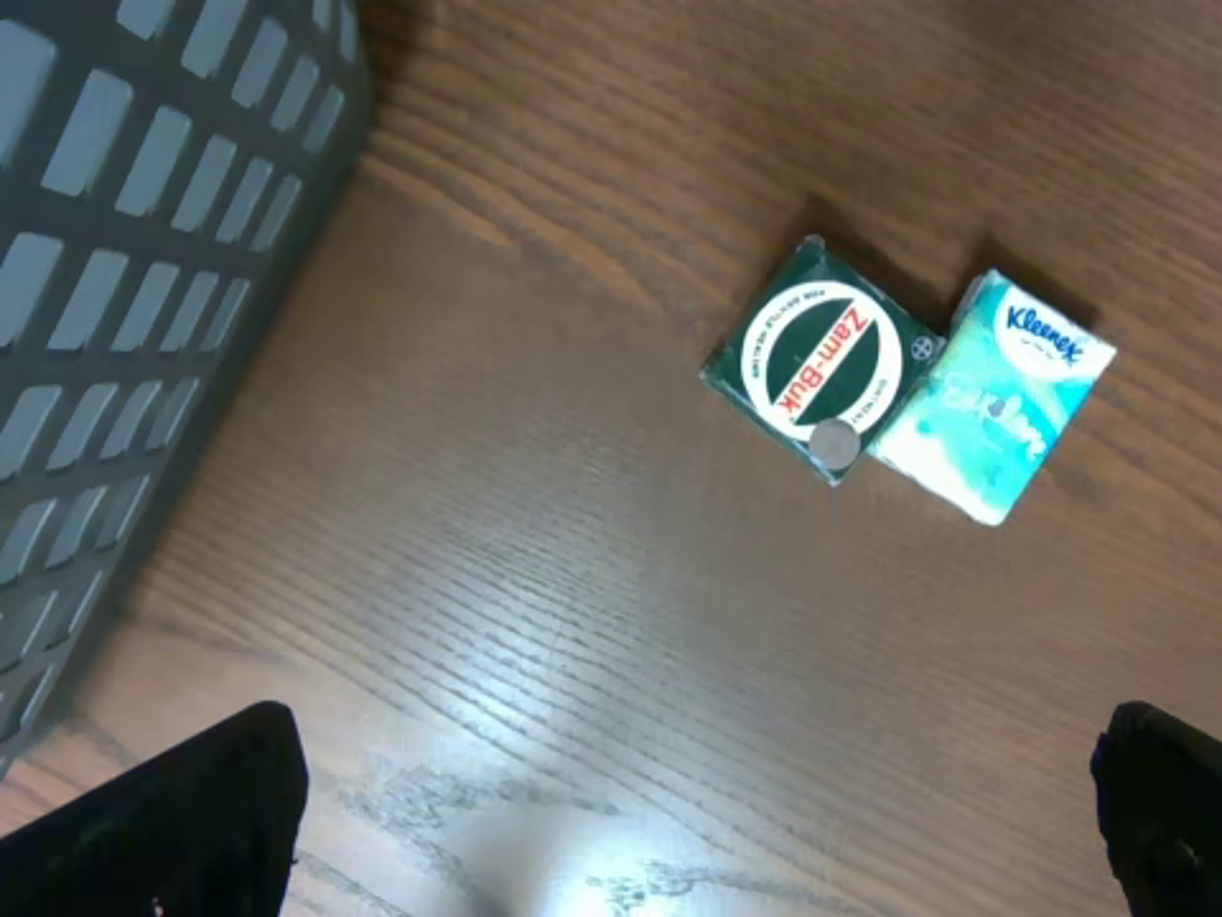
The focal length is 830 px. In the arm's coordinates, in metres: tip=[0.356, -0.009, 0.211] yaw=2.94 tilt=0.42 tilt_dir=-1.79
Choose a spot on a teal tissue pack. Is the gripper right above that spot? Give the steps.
Teal tissue pack: pixel (971, 436)
Where the gripper would land: (682, 530)
Gap right in the picture ≈ 0.098 m
Gap up in the picture ≈ 0.036 m
Picture right, in the arm's axes = (cos(yaw), sin(yaw)) = (cos(2.94), sin(2.94)) = (-0.980, 0.200)
Picture up, in the arm's axes = (-sin(yaw), cos(yaw)) = (-0.200, -0.980)
Move = gap right × picture right + gap up × picture up = 0.098 × (-0.980, 0.200) + 0.036 × (-0.200, -0.980) = (-0.103, -0.016) m
New position = tip + move = (0.356, -0.009) + (-0.103, -0.016) = (0.253, -0.025) m
Length of the move = √((-0.103)² + (-0.016)²) = 0.104 m
Lined up (within 0.02 m)? 0.104 ≥ 0.02, so no
